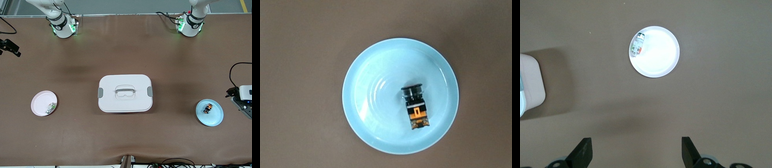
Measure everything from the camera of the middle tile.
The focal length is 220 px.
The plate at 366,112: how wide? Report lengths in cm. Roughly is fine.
About 19 cm

